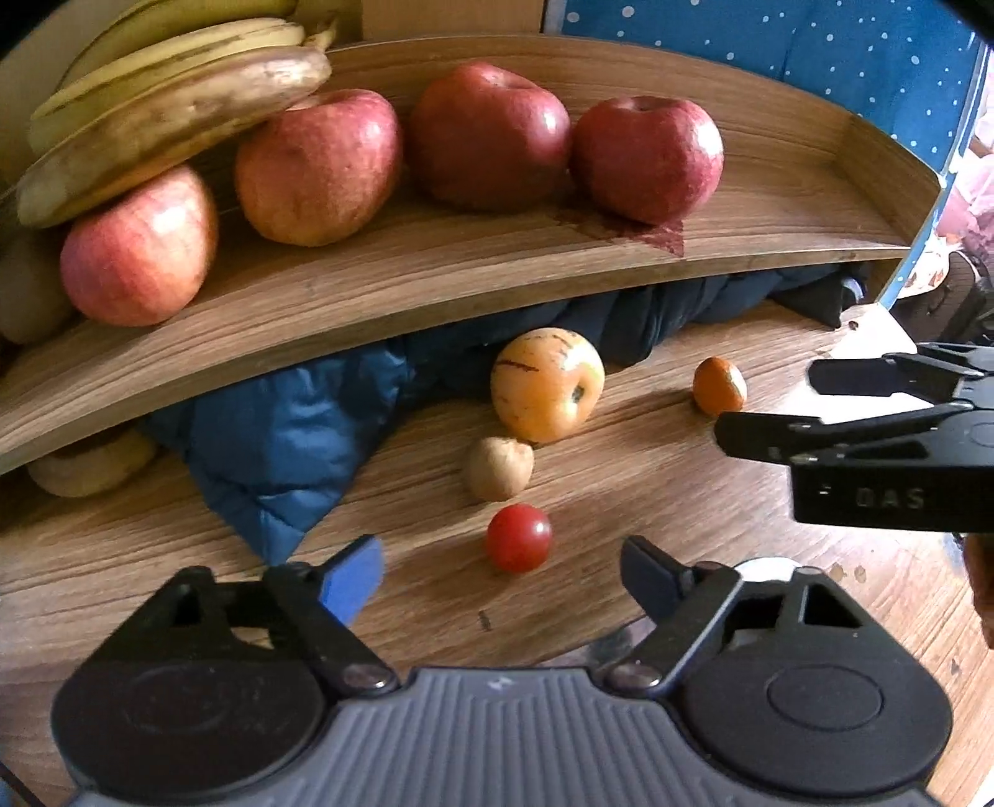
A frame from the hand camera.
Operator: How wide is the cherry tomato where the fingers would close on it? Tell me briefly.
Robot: About 0.9 inches.
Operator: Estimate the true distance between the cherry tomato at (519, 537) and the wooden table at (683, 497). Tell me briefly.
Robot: 3.1 inches
